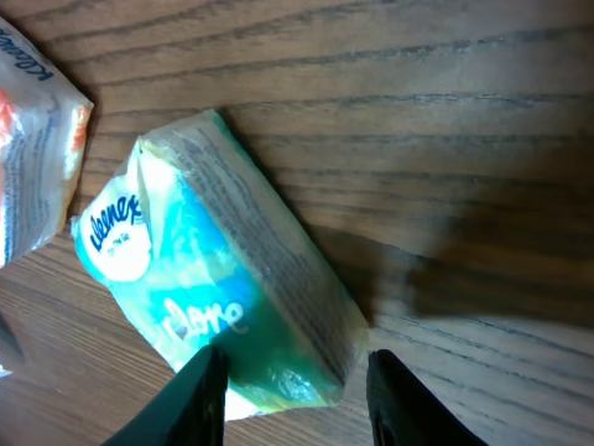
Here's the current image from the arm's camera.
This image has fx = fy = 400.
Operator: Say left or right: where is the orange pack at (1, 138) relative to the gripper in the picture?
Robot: left
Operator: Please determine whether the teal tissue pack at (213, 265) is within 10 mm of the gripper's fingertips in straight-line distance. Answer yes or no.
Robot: no
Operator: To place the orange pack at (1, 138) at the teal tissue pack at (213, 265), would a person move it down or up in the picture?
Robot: down
